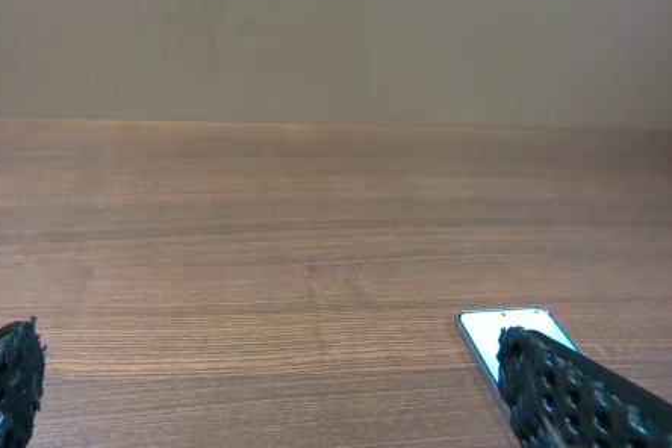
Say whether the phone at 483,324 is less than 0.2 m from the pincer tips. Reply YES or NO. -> NO.
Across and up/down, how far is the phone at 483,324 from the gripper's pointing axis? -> Right: 0.142 m, then down: 0.171 m.
